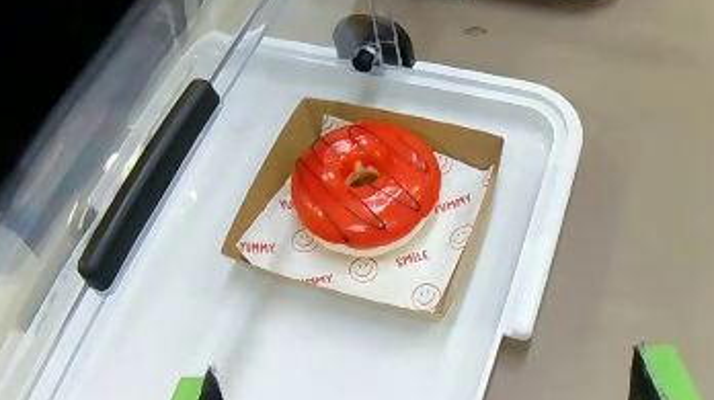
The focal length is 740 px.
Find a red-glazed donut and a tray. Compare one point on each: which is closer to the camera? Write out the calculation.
Red-glazed donut: pixel (366, 181), depth ≈ 45.9 cm
Tray: pixel (353, 396), depth ≈ 40.2 cm
Depths: 40.2 < 45.9
Closer: tray
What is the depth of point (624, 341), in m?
0.415
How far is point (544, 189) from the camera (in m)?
0.451
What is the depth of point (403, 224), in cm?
43.9
